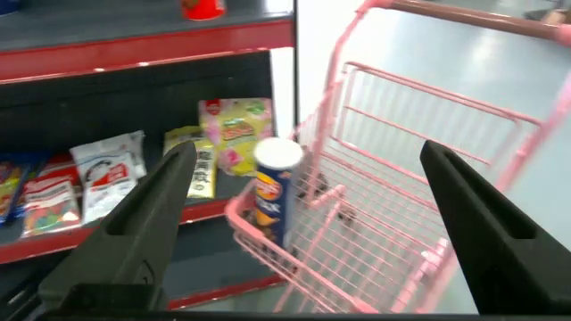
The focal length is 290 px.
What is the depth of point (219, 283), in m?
1.01
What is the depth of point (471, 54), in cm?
238.7
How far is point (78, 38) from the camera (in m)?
0.42
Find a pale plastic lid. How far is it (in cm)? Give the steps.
Location: (278, 152)
Edge pixels: (253, 153), (302, 153)
Apparent size = 302 - 253 = 49 px
Physical size ~ 6.6 cm
Distance from the camera = focal length * physical size / apparent size = 290 * 6.6 / 49 = 39.1 cm
